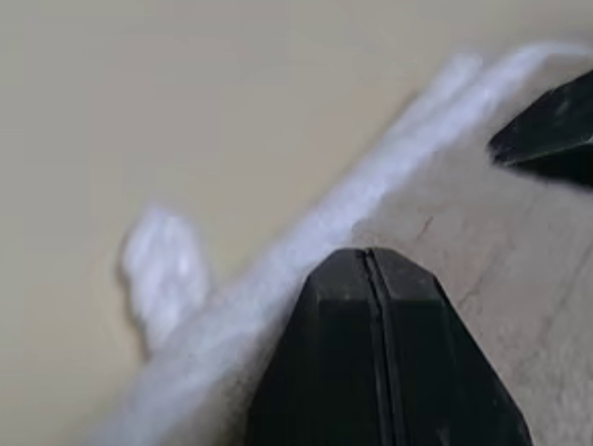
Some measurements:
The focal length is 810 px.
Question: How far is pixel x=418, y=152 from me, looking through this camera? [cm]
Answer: 18.9 centimetres

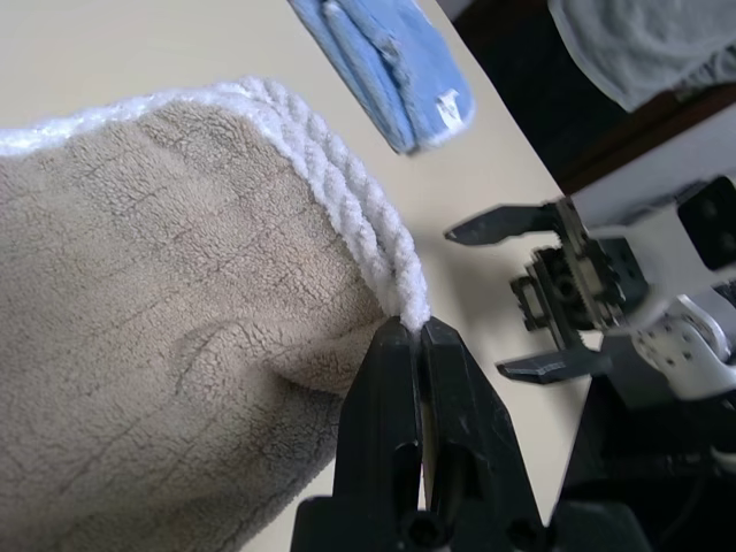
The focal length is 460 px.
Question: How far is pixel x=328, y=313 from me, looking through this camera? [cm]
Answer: 18.3 centimetres

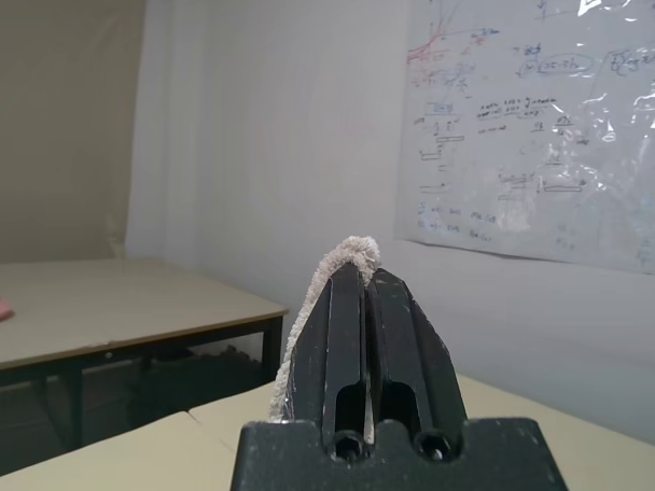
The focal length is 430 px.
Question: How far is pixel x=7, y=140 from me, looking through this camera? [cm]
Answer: 208.3 centimetres

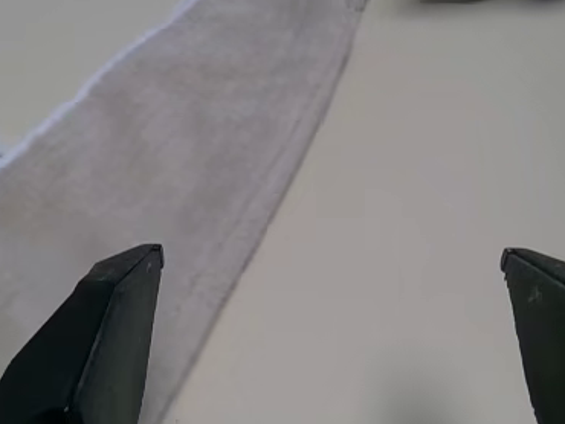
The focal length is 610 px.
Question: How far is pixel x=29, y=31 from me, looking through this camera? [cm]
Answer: 36.9 centimetres

